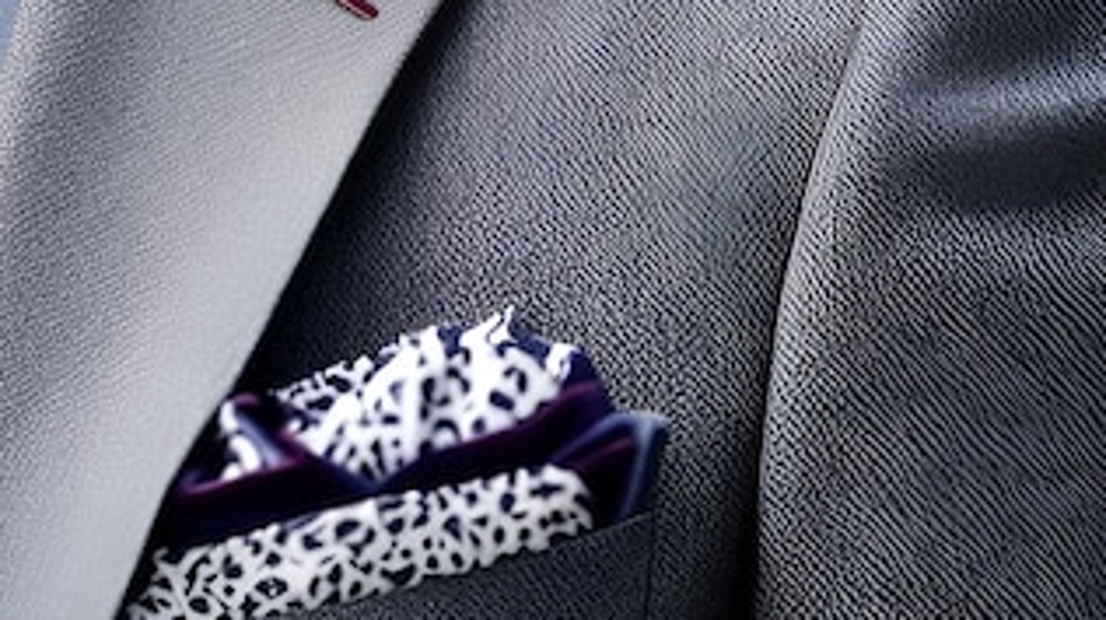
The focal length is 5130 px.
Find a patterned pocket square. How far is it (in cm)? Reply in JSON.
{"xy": [393, 478], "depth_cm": 91.1}
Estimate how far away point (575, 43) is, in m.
0.94
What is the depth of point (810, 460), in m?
0.91
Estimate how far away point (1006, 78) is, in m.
0.91
